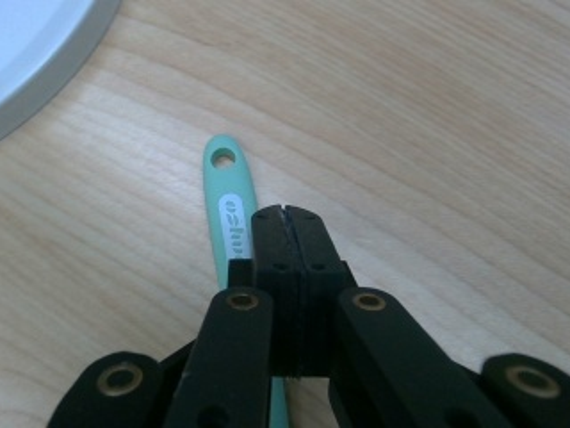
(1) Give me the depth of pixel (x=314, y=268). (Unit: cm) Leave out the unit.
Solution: 7.8
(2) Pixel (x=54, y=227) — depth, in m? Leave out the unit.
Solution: 0.117
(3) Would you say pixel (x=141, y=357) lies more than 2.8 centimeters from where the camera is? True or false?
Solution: true
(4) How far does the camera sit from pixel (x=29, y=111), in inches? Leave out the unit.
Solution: 4.9
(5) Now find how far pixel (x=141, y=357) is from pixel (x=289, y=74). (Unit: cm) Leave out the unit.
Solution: 10.7
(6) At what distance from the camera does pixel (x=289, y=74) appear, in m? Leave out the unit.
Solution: 0.135
